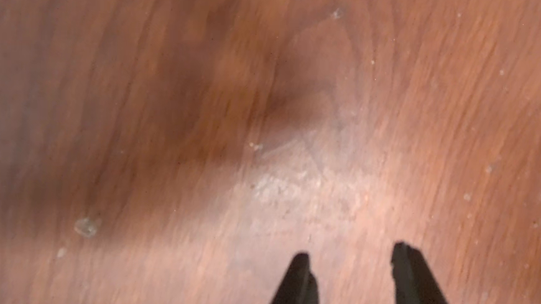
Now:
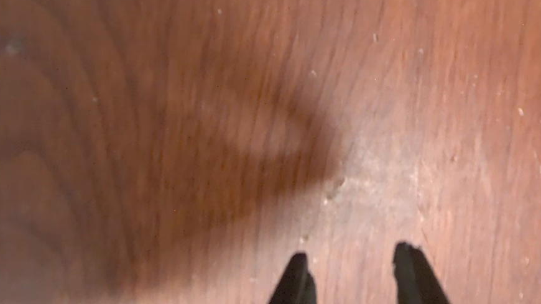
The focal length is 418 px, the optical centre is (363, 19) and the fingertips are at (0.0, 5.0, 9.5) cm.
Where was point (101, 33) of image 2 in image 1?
[389, 15]
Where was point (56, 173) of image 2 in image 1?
[336, 110]
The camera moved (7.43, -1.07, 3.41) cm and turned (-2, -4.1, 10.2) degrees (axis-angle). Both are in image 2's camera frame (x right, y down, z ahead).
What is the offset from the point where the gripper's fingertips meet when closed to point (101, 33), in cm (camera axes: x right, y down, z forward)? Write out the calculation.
Same point in image 1: (389, 15)
Lens distortion: small
Corrected for the turn = (389, 15) rotated by (2, 4.1, -10.2) degrees = (417, -7)
Disparity in x = 417 - 101 = 316 px
Pixels from centre = 417 - 363 = 54 px
Depth = (focal length * move right - pixels from centre * move ahead) / disparity = (418 * 7.43 - 54 * 3.41) / 316 = (3105.74 - 184.14) / 316 = 2921.6 / 316 = 9.2 cm
Right of the camera = (x - centre x) * depth / focal length = (101 - 363) * 9.2 / 418 = -5.8 cm
Down from the camera = (y - centre y) * depth / focal length = (33 - 19) * 9.2 / 418 = 0.3 cm
Offset = (right, down, depth) - fingertips = (-5.8, 0.3, 9.2) - (0.0, 5.0, 9.5) = (-5.8, -4.7, -0.3) cm
If I closed now, would that point be between the fingertips? no
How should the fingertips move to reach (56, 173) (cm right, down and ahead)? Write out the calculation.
Same point in image 1: (336, 110)
Lens distortion: small
Corrected for the turn = (336, 110) rotated by (2, 4.1, -10.2) degrees = (381, 96)
Disparity in x = 381 - 56 = 325 px
Pixels from centre = 381 - 363 = 18 px
Depth = (focal length * move right - pixels from centre * move ahead) / disparity = (418 * 7.43 - 18 * 3.41) / 325 = (3105.74 - 61.38) / 325 = 3044.36 / 325 = 9.4 cm
Right of the camera ≈ -6.9 cm
Down from the camera ≈ 3.2 cm
Offset = (right, down, depth) - fingertips = (-6.9, 3.2, 9.4) - (0.0, 5.0, 9.5) = (-6.9, -1.8, -0.1) cm
If I closed now, would that point be between the fingertips? no
